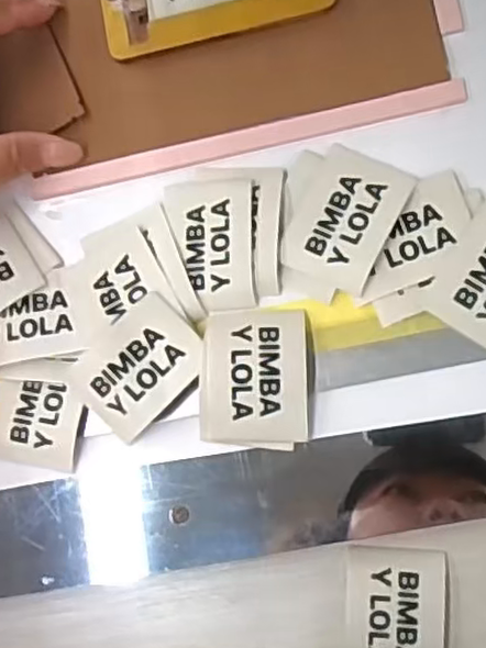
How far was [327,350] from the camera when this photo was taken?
0.993ft

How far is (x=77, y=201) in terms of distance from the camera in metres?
0.334

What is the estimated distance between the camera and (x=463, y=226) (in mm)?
296

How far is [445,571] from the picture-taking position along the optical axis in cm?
30.0

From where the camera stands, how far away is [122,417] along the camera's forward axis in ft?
1.014

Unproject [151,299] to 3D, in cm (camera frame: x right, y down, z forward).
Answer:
(-3.9, -1.1, 31.5)

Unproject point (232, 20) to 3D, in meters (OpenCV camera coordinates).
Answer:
(-0.005, -0.139, 0.332)

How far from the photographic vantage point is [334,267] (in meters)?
0.302

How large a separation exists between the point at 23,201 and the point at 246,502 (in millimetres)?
345

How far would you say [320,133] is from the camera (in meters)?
0.317

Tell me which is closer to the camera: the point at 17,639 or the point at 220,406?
the point at 220,406

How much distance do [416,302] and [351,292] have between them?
2.7 cm

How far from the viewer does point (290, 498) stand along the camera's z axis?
23.78 inches

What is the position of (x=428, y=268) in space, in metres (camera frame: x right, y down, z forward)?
(0.077, -0.023, 0.295)

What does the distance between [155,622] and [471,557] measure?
0.463ft

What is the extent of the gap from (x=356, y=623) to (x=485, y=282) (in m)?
0.152

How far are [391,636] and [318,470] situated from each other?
315 mm

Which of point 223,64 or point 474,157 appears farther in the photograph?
point 223,64

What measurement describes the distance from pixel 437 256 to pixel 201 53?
14.4cm

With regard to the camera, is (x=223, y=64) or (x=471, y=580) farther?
(x=223, y=64)

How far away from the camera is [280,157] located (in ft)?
1.040
